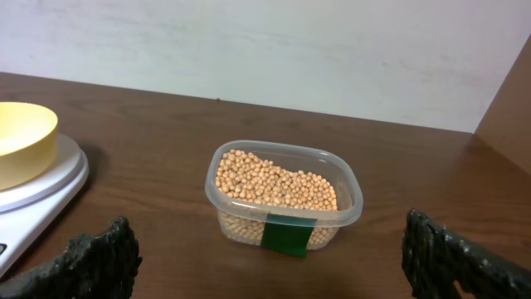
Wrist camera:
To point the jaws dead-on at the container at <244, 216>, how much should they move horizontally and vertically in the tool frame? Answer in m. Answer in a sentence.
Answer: To line the gripper up with the container at <244, 216> in its own frame, it should move 0.017 m left and 0.084 m down.
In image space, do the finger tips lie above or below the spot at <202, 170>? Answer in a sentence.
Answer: In the image, the finger tips are below the spot at <202, 170>.
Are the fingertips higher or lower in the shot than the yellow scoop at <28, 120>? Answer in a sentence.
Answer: The fingertips are lower in the shot.
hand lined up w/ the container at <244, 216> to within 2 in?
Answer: nope
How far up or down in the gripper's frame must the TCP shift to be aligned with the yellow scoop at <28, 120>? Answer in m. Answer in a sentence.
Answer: The up/down offset of the yellow scoop at <28, 120> from the tool axis, in the end effector's frame, is 0.027 m down.
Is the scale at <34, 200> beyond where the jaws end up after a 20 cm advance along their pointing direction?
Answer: nope
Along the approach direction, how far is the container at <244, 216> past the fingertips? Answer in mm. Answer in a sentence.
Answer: Projected onto the approach axis, the distance from the fingertips to the container at <244, 216> comes to 121 mm.
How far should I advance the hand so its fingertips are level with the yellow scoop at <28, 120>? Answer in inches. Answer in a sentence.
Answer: The approach-axis offset between the TCP and the yellow scoop at <28, 120> is 8.5 in.
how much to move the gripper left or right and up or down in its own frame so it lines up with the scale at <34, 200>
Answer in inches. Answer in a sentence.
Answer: To center the scale at <34, 200> on the tool axis, the gripper moves 9.0 in left and 3.4 in down.
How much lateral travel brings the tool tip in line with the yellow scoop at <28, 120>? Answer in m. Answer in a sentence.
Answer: The lateral shift required before the jaws line up with the yellow scoop at <28, 120> is 0.270 m left.
